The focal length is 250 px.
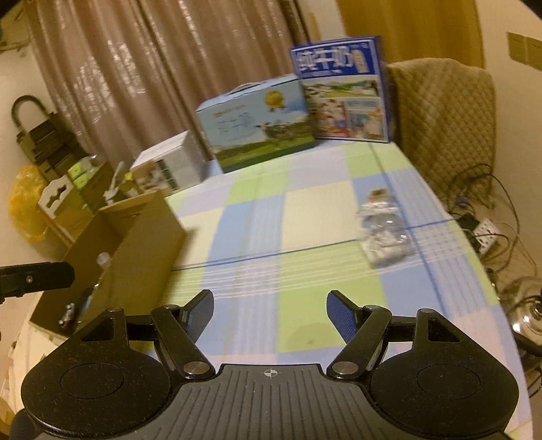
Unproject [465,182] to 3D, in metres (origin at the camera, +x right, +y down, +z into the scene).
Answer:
(0.710, -0.182, 0.702)

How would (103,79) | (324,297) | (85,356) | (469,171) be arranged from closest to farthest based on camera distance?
(85,356) < (324,297) < (469,171) < (103,79)

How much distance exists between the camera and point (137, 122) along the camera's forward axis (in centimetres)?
150.0

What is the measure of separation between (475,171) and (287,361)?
898 mm

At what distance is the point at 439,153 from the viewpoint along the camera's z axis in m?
0.656

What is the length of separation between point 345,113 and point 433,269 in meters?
0.465

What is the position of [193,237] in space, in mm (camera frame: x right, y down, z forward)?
(-170, 10, 542)

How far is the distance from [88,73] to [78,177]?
2.601ft

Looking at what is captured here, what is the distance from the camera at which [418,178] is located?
45.9 centimetres

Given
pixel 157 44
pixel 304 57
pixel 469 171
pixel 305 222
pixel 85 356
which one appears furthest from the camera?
pixel 157 44

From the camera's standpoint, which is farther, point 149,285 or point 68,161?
point 68,161

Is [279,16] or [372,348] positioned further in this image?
[279,16]

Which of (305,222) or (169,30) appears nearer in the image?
(305,222)

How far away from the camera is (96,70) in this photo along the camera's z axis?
1.168 m

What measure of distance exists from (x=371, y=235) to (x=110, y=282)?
0.415 m

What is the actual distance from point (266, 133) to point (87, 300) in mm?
594

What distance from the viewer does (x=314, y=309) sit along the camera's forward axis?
0.338m

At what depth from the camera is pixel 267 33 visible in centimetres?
111.7

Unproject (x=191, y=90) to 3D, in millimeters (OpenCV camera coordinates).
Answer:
(-496, -895, 1353)

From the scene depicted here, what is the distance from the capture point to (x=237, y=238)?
496 mm

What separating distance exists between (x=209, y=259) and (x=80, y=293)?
321 millimetres

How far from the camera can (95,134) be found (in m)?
1.531

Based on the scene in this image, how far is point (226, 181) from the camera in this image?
676 millimetres
